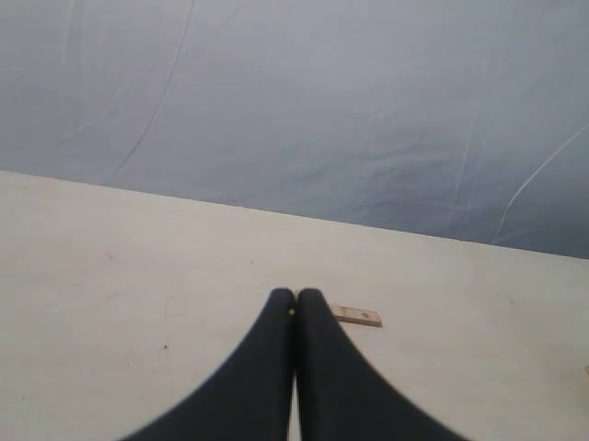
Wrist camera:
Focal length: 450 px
Between the spot at (354, 263) and the spot at (525, 355), which is further from where the shot was taken? Tell me briefly. Answer: Probably the spot at (354, 263).
how much further back is the spot at (525, 152) compared to the spot at (338, 50)
No need to be exact. Answer in a sentence. Answer: My estimate is 199 millimeters.
Assess if the spot at (394, 415) is at a larger distance from the camera than the spot at (195, 114). Write 1 for yes and 0 for no. Answer: 0
What's the distance to the spot at (537, 302) from the camera position? No need to be exact. Tell me briefly. Answer: Roughly 680 millimeters from the viewpoint.
